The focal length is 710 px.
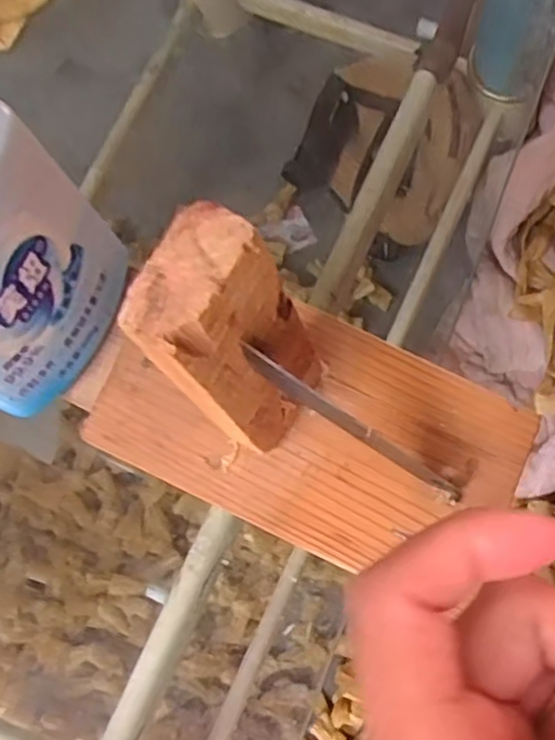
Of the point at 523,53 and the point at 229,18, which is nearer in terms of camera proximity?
the point at 523,53

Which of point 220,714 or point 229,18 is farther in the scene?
point 229,18

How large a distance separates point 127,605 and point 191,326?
536 mm

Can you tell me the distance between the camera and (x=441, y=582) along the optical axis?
131 millimetres

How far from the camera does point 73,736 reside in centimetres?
64.5

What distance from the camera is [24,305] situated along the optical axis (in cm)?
27.7

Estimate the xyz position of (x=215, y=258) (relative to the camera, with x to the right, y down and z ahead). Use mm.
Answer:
(-14, -27, 201)

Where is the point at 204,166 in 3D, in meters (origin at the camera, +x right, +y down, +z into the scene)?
(-0.074, -0.227, 0.932)

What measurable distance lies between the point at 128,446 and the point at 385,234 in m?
0.561

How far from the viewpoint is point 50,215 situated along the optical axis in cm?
27.7

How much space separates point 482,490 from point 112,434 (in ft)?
0.474

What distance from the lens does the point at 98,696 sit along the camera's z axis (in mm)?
676

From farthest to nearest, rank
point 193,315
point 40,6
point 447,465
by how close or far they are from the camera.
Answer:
point 40,6 → point 447,465 → point 193,315

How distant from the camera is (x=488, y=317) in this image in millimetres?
765

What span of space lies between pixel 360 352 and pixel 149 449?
0.295 ft

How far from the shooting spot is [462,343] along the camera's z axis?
0.773m

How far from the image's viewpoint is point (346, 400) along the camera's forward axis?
0.278 m

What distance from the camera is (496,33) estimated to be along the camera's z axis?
0.665m

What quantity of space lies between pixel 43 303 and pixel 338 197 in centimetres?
60.3

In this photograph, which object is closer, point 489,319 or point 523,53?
point 523,53

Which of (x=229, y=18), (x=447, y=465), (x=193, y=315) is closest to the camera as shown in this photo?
(x=193, y=315)

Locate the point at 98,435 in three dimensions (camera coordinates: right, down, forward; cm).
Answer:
(-6.6, 2.9, 29.3)

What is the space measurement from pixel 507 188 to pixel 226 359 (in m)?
0.604
